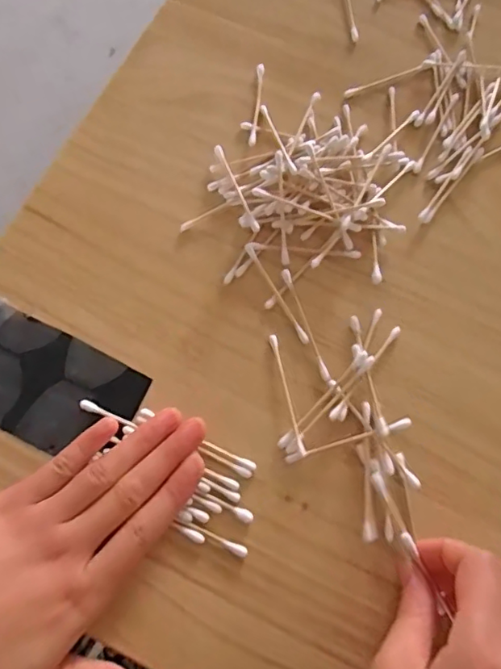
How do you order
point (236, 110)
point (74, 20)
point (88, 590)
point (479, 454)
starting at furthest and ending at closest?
point (74, 20)
point (236, 110)
point (479, 454)
point (88, 590)

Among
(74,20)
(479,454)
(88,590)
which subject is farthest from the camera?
(74,20)

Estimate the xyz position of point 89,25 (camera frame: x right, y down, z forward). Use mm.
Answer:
(-305, -586, 972)

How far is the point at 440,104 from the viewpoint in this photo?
1.165ft

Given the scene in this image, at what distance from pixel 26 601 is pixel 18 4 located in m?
1.065

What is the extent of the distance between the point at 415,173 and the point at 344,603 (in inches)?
9.96

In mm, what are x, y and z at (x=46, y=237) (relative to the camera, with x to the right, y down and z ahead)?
(-126, -60, 333)

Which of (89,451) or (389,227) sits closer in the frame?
(89,451)

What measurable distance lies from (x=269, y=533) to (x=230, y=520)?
22 millimetres

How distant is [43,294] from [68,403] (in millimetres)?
68

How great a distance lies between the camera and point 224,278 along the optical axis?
32.5cm

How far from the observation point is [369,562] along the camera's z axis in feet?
0.984

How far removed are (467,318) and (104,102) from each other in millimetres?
276

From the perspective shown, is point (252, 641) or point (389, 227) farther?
point (389, 227)

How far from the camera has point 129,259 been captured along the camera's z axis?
0.331 metres

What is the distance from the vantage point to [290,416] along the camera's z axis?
12.23 inches

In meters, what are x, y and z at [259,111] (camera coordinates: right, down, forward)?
(0.006, -0.149, 0.348)

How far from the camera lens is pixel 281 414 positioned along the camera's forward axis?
311mm

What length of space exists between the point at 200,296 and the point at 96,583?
155 millimetres

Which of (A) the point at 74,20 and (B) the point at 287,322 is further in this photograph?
(A) the point at 74,20

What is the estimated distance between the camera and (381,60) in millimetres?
365

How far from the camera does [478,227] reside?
0.339m

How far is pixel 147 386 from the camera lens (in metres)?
0.312
